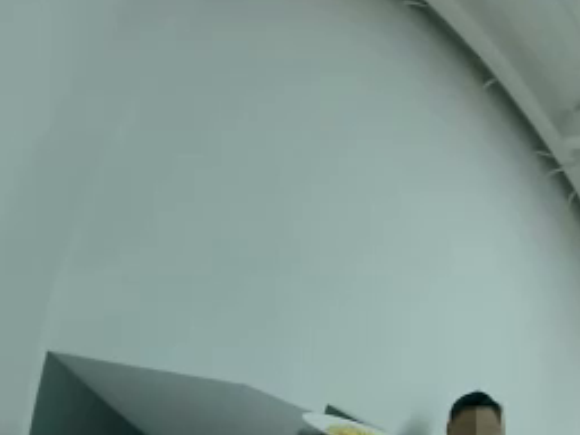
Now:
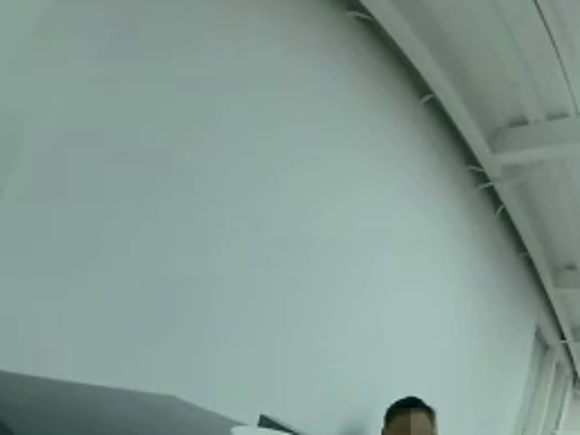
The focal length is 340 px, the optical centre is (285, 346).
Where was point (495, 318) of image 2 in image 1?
[568, 312]
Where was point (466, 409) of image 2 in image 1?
[536, 406]
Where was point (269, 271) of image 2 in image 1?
[336, 265]
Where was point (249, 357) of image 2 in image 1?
[316, 349]
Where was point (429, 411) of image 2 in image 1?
[496, 407]
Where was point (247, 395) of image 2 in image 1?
[314, 386]
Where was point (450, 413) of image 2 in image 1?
[517, 411]
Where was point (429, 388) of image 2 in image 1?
[497, 384]
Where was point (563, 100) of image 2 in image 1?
out of view
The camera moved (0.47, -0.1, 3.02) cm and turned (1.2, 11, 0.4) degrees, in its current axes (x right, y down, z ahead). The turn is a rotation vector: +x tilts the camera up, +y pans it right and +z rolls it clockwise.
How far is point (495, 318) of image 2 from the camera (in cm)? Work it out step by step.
In image 1: (568, 312)
Lens distortion: too large to triangulate
Estimated depth ≈ 226.0 cm
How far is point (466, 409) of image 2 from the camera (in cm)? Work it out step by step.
In image 1: (536, 406)
Lens distortion: too large to triangulate
Estimated depth ≈ 212.5 cm
